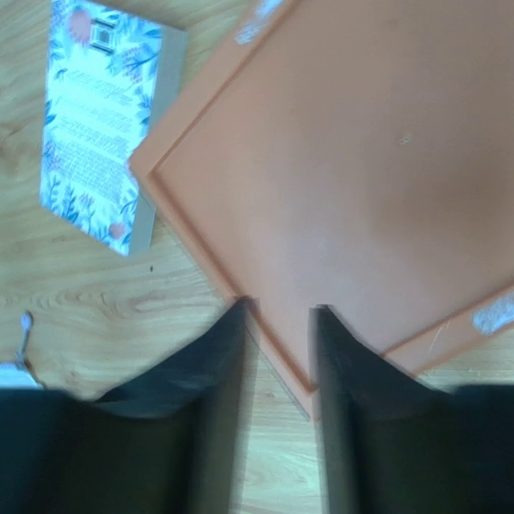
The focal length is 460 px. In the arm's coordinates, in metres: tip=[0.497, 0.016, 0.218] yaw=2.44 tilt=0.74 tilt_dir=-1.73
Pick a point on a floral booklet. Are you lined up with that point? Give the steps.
Floral booklet: at (114, 66)
Spot straight below the gripper: (339, 263)
Gap right in the picture ≈ -0.237 m
Gap up in the picture ≈ 0.110 m
Picture right, in the arm's axes = (cos(yaw), sin(yaw)) = (cos(2.44), sin(2.44)) = (-0.764, 0.645)
Picture up, in the arm's axes = (-sin(yaw), cos(yaw)) = (-0.645, -0.764)
Move = gap right × picture right + gap up × picture up = -0.237 × (-0.764, 0.645) + 0.110 × (-0.645, -0.764) = (0.110, -0.237) m
Goal = tip + move = (0.497, 0.016) + (0.110, -0.237) = (0.607, -0.221) m
Length of the move = √(0.110² + (-0.237)²) = 0.261 m
Lined up (within 0.02 m)? 0.261 ≥ 0.02, so no
